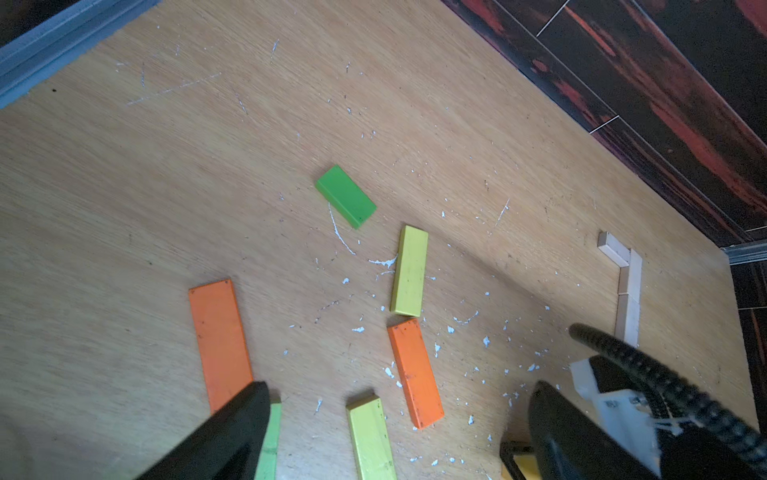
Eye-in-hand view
Query: Tell me the sideways offset of the orange plank at (227, 372) relative to the end effector. Give it in cm. Tell me briefly.
Result: Roughly 12.2cm to the left for the orange plank at (227, 372).
Query: Tell me the sideways offset of the yellow-green building block at (414, 239) relative to the end effector. Give it in cm. Reply in plain English.
Result: Roughly 2.4cm to the right for the yellow-green building block at (414, 239).
Query: Compute the depth of the orange plank at (227, 372) in camera coordinates. Give it in cm. Answer in a sentence.
Result: I'd estimate 19.8cm.
Query: How much farther forward along the tool axis is the yellow-green building block at (414, 239) than the fingertips in cm? Answer in a sentence.
Result: The yellow-green building block at (414, 239) is 20.1cm ahead.
